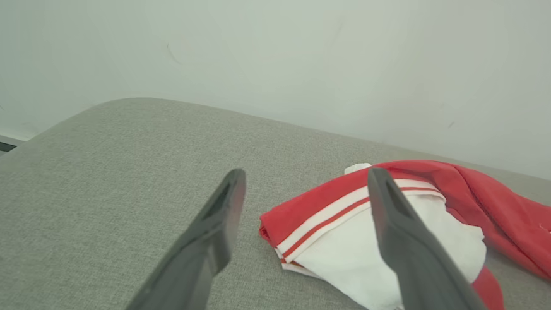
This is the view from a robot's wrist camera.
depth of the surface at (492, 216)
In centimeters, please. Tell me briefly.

Roughly 26.1 centimeters from the viewpoint.

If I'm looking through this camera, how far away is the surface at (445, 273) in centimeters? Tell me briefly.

Depth: 6.2 centimeters.

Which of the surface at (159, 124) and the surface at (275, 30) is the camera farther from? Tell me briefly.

Looks like the surface at (275, 30).

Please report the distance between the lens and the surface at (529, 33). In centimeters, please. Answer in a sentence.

The camera is 49.5 centimeters from the surface at (529, 33).

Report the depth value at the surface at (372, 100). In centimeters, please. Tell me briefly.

Close to 60.2 centimeters.

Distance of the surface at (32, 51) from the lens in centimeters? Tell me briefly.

Close to 70.0 centimeters.

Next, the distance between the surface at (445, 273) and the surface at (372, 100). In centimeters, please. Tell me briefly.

Roughly 57.9 centimeters in a straight line.

